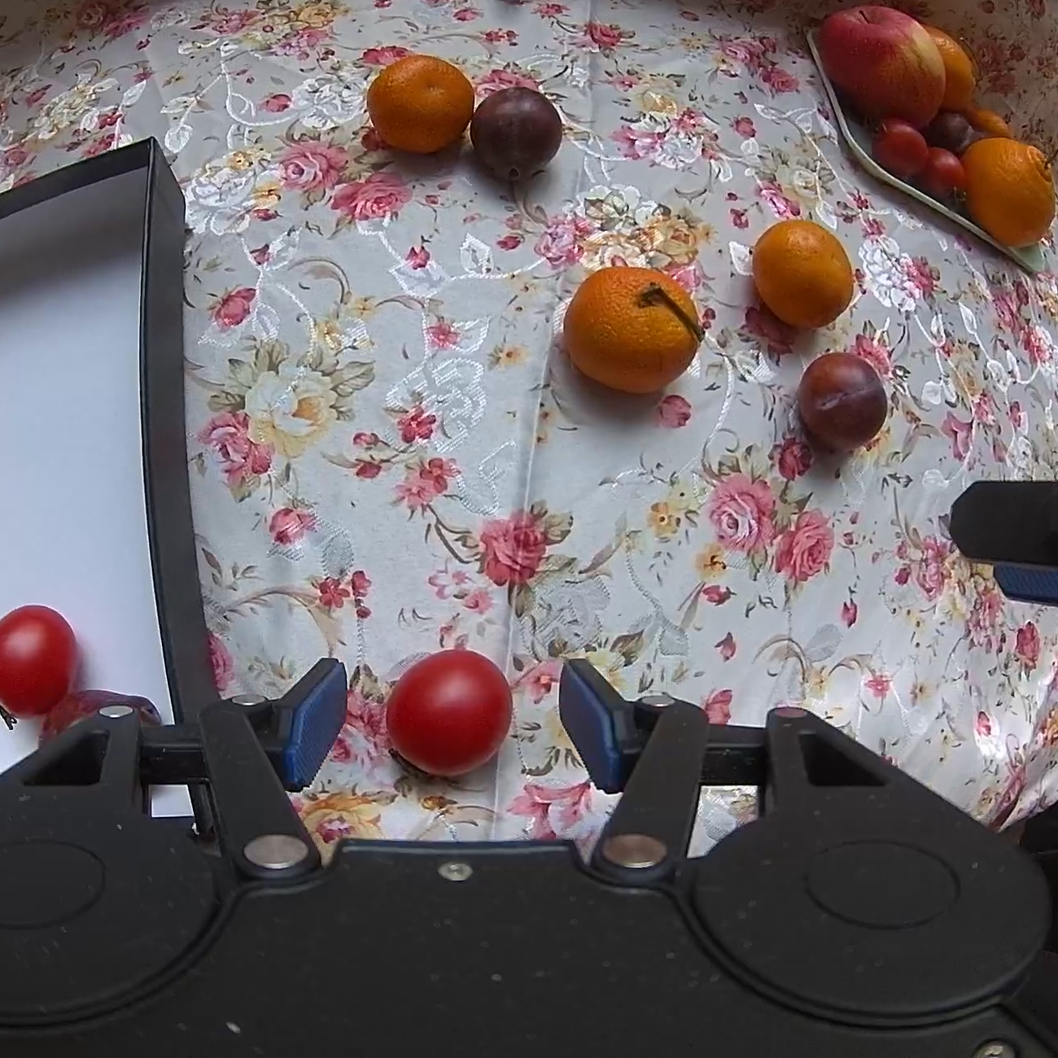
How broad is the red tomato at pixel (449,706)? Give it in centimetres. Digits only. 3.2
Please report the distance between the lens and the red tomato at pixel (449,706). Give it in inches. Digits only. 5.9
